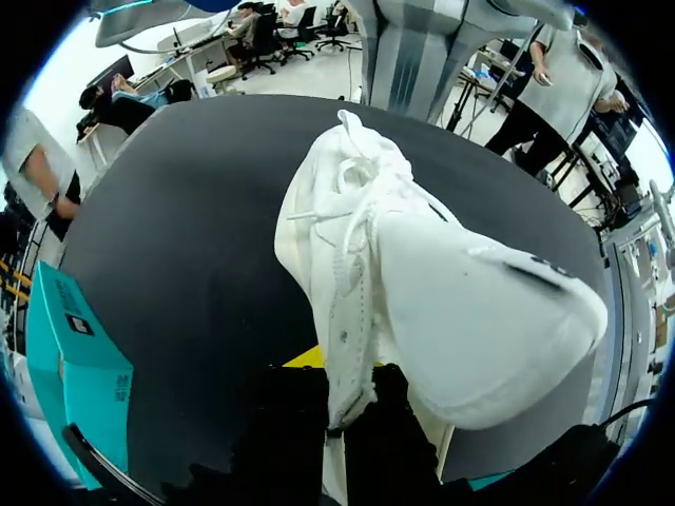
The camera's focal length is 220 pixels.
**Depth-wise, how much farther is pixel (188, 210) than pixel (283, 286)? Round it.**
5 cm

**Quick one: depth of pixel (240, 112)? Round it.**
42 cm

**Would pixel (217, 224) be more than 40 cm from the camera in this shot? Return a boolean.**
False

